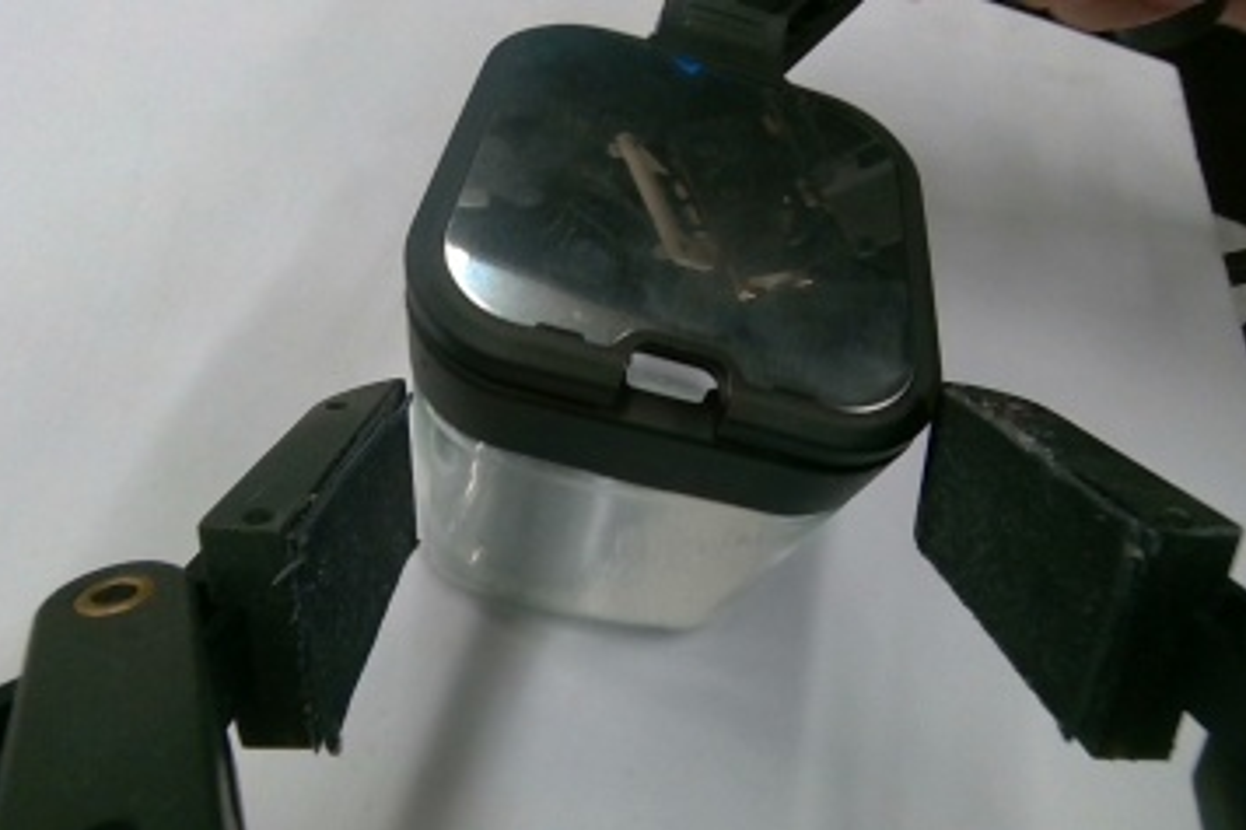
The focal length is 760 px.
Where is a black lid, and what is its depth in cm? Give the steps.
Position in the image: (666, 239)
Opposite edges: (425, 205), (933, 337)
Size in the image = √((933 − 425)² + (337 − 205)²) = 525 px
Physical size ≈ 7.0 cm
Depth = focal length × physical size / size in the image = 760 × 7.0 / 525 = 10.1 cm
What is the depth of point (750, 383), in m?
0.099
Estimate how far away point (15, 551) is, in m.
0.150
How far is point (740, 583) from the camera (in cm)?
13.5
